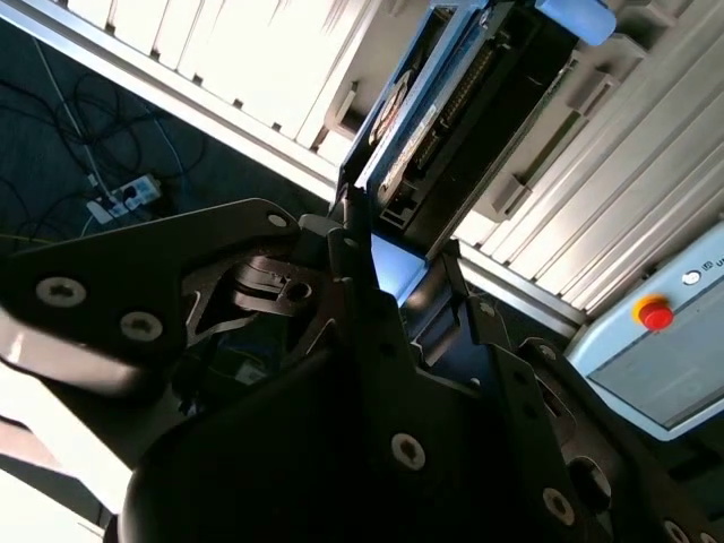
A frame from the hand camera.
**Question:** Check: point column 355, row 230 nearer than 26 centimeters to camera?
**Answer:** yes

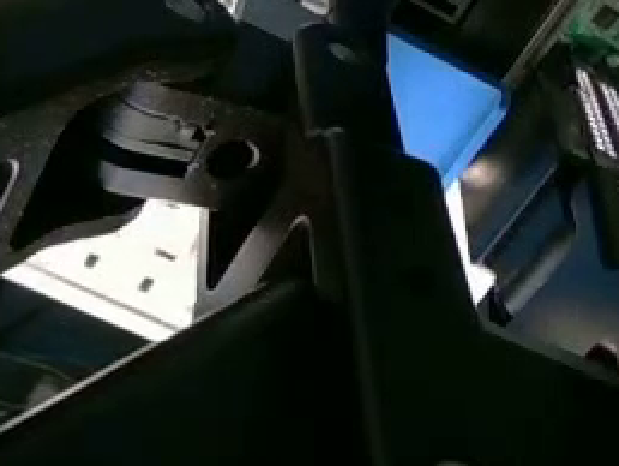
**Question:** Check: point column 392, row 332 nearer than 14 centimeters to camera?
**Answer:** yes

